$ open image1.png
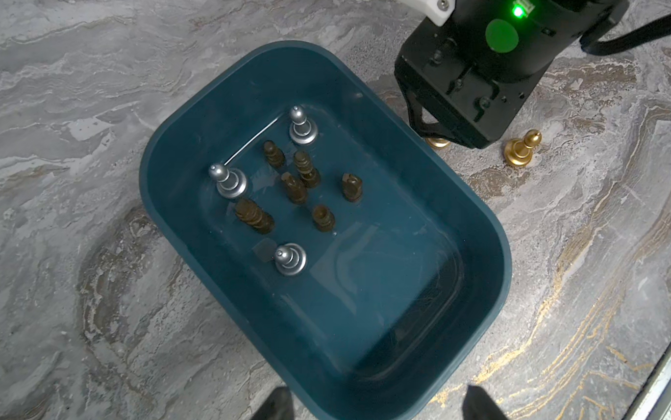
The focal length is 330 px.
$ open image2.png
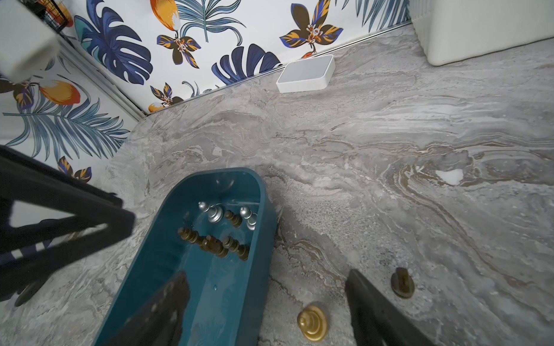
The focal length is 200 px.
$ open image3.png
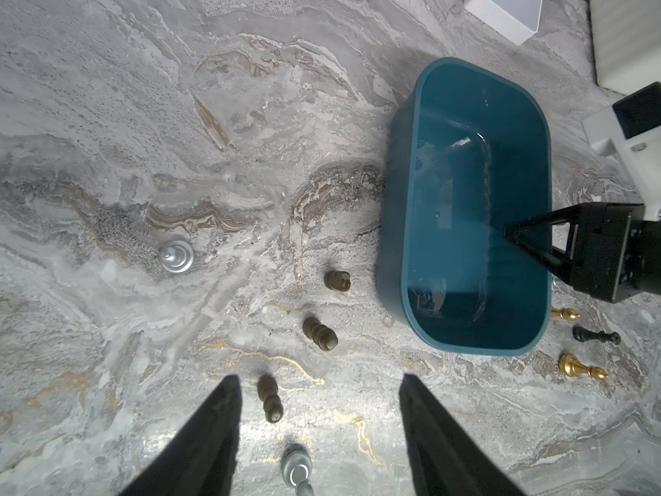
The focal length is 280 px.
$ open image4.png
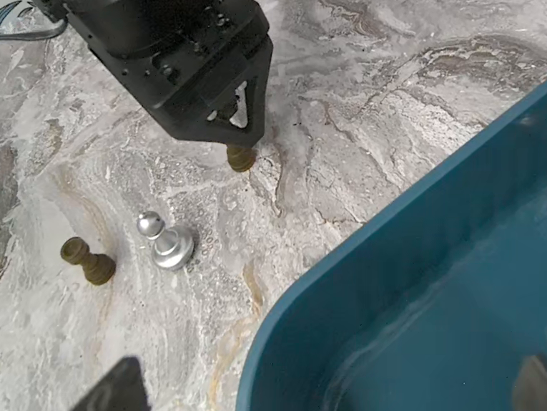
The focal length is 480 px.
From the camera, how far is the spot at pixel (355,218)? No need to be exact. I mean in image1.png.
11in

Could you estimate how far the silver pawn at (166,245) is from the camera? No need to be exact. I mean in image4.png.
12in

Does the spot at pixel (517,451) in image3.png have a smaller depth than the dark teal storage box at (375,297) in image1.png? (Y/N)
N

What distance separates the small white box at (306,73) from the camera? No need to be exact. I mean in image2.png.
15in

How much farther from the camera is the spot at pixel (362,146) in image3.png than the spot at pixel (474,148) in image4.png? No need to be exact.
3in

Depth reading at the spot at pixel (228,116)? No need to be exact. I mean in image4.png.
9in

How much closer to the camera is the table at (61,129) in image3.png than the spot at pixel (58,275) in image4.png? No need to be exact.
5in

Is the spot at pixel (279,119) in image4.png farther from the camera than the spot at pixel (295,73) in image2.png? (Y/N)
N

